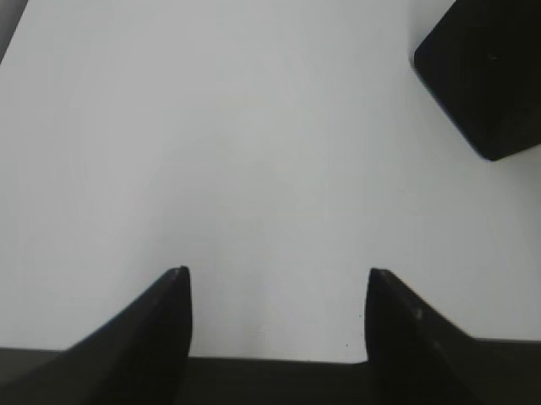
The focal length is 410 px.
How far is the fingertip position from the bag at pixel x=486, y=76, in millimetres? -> about 354 millimetres
